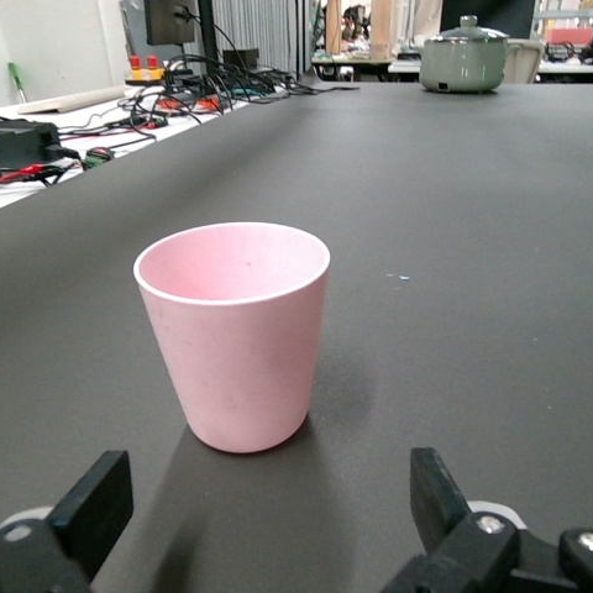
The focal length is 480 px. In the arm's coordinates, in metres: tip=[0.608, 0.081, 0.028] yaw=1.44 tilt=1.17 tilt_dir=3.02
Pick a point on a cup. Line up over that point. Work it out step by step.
Cup: at (234, 334)
Going straight down, the gripper lands at: (278, 527)
Offset right in the picture ~ -0.012 m
Offset up in the picture ~ 0.024 m
Picture right, in the arm's axes = (cos(yaw), sin(yaw)) = (cos(1.44), sin(1.44)) = (0.130, 0.991)
Picture up, in the arm's axes = (-sin(yaw), cos(yaw)) = (-0.991, 0.130)
Move = offset right * picture right + offset up * picture up = -0.012 * (0.130, 0.991) + 0.024 * (-0.991, 0.130) = (-0.025, -0.009) m
New position = tip + move = (0.608, 0.081) + (-0.025, -0.009) = (0.583, 0.072) m
Length of the move = sqrt((-0.025)**2 + (-0.009)**2) = 0.027 m
Lined up before moving (within 0.02 m)? 0.027 >= 0.02, so no
